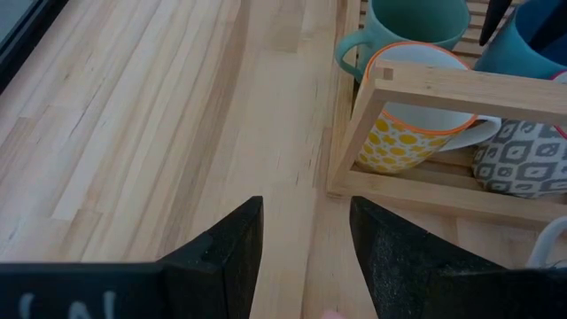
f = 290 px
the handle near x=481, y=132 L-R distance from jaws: Right by 14.6 centimetres
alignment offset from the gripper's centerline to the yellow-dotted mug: Right by 7.9 centimetres, then up by 0.9 centimetres
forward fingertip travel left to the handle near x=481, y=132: 12.6 centimetres
